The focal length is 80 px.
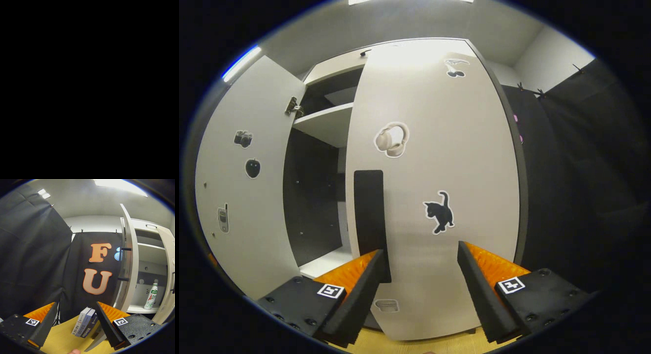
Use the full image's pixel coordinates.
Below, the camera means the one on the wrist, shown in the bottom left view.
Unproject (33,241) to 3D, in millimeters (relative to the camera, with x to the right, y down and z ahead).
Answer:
(-431, -241, 495)

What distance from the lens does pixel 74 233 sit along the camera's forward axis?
1.25 meters

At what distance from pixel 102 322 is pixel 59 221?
106.7 centimetres

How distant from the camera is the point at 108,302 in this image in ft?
2.45

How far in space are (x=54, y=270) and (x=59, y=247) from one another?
0.31 meters

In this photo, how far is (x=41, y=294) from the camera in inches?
24.26

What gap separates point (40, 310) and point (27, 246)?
582 millimetres

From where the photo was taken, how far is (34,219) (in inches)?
16.75

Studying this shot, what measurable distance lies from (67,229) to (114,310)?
1191 millimetres

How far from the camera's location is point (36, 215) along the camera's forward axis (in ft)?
1.40

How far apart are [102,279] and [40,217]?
0.98 meters

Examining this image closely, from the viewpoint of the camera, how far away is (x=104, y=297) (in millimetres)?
785

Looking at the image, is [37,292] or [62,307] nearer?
[37,292]

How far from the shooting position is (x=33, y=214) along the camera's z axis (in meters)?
0.40

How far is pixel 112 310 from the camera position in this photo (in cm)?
10.4

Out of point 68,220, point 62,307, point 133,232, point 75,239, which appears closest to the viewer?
point 133,232

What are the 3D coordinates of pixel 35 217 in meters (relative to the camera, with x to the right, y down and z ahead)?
(-0.430, -0.496, 0.432)

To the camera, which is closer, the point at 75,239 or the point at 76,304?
the point at 76,304

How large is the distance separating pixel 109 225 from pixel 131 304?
1830 millimetres

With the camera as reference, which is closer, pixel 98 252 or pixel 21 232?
pixel 21 232

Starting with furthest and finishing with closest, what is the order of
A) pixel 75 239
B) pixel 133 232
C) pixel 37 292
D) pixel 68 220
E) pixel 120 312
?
pixel 68 220
pixel 75 239
pixel 37 292
pixel 133 232
pixel 120 312

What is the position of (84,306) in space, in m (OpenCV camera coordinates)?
(-0.016, 0.550, 0.829)

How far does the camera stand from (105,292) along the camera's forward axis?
80.2cm
